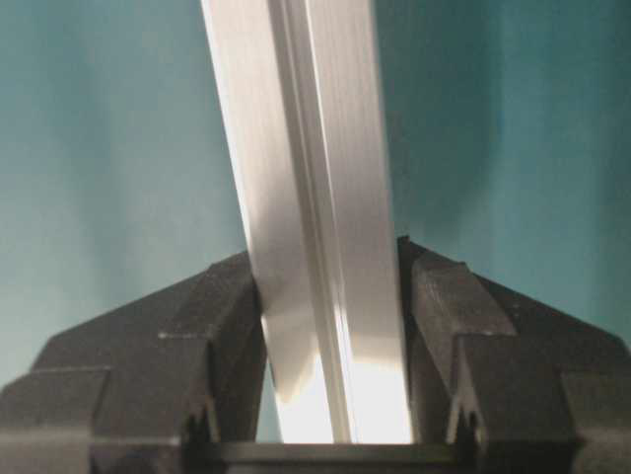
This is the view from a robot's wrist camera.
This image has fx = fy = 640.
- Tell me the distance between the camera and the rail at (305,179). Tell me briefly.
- 12.0 cm or so.
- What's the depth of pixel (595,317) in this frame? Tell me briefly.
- It's about 28.0 cm away.
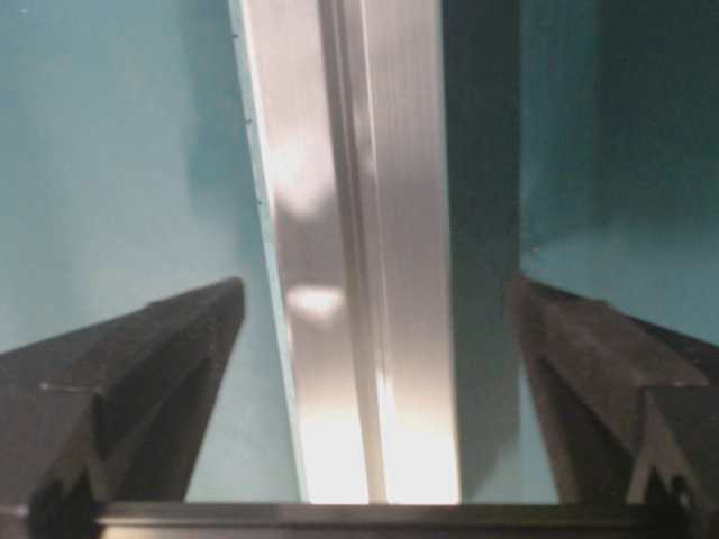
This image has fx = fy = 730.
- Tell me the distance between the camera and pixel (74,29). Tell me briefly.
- 16.1 cm or so.
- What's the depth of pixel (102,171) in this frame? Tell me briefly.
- It's about 17.4 cm away.
